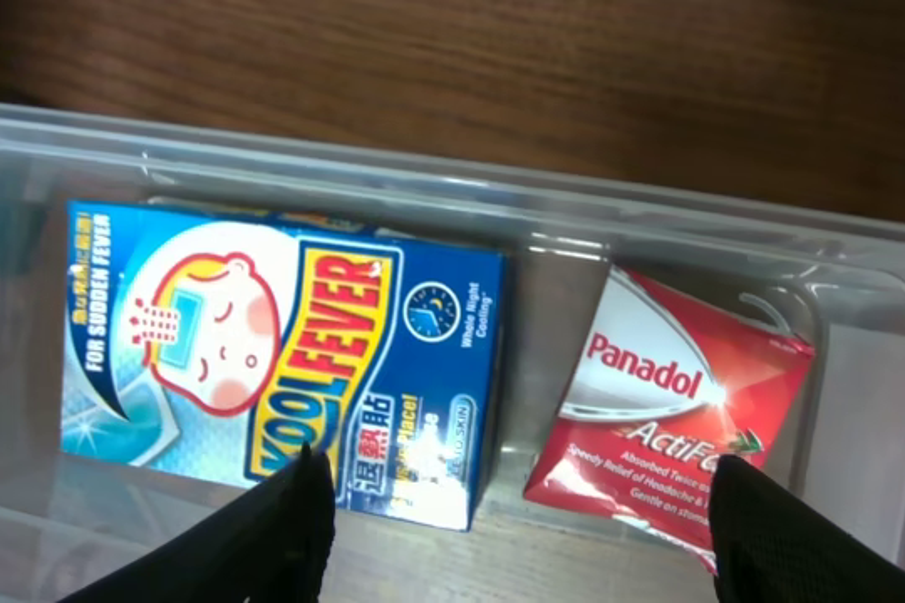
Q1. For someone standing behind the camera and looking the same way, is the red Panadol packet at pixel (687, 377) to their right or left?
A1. right

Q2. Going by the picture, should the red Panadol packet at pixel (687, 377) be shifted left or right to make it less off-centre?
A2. left

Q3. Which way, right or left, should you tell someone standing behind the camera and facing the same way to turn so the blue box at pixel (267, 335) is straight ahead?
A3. left

